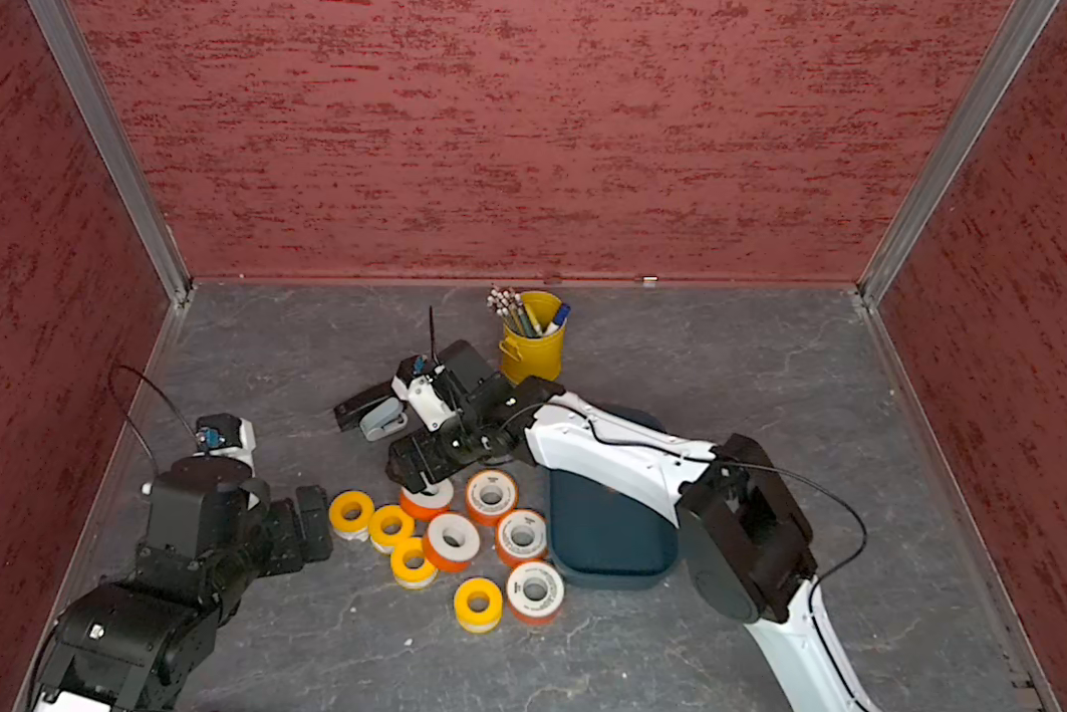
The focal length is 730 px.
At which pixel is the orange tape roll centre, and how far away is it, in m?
(452, 540), 0.921 m
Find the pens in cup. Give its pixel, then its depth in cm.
(506, 302), 97.8 cm
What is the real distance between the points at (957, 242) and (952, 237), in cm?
1.5
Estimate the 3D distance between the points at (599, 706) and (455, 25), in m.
0.834
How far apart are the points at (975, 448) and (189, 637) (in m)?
1.037
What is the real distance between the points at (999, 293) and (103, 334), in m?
1.243
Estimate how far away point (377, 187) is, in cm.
111.8
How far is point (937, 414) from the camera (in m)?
1.111
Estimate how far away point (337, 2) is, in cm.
89.4
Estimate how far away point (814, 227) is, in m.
1.187
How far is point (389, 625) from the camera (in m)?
0.875
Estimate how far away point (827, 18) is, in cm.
91.6
